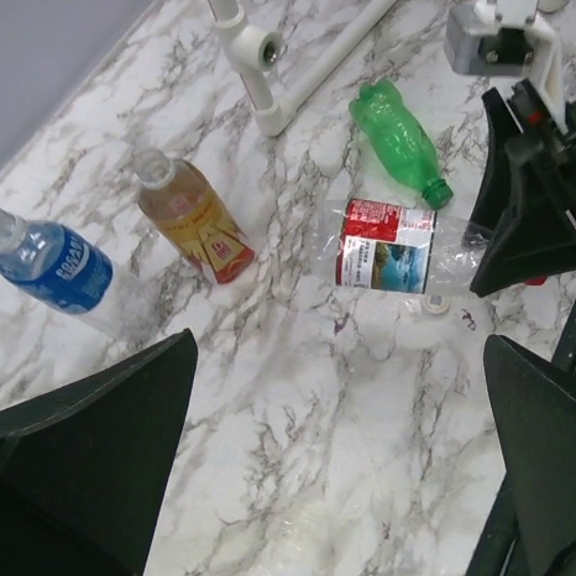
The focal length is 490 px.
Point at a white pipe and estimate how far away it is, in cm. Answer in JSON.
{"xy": [345, 43], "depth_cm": 64.6}
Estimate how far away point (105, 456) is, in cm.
9.7
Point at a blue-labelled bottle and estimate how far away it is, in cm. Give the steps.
Location: (42, 257)
Edge pixels: (44, 303), (81, 237)
Size in pixels = sqrt((81 - 44)^2 + (303 - 237)^2) = 76 px
Physical size: about 6.3 cm
Distance = focal length * physical size / size in pixels = 490 * 6.3 / 76 = 40.6 cm
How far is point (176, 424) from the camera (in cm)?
13.5
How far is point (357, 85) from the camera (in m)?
0.639
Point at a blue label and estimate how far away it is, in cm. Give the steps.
Location: (73, 286)
Edge pixels: (40, 298), (81, 237)
Size in pixels = sqrt((81 - 40)^2 + (298 - 237)^2) = 73 px
Physical size: about 6.0 cm
Distance = focal length * physical size / size in pixels = 490 * 6.0 / 73 = 40.3 cm
